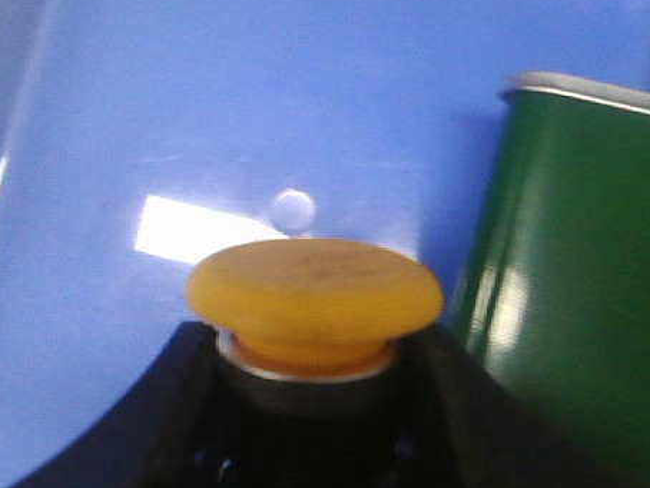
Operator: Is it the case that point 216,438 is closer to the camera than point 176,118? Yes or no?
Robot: yes
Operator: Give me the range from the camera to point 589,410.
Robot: Looks like 0.183 m.
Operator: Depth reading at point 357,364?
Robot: It's 0.104 m away.
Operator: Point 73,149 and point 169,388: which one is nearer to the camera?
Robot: It looks like point 169,388 is nearer.
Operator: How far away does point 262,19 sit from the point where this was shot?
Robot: About 0.255 m from the camera.
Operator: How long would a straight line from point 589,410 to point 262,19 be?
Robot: Roughly 0.170 m.
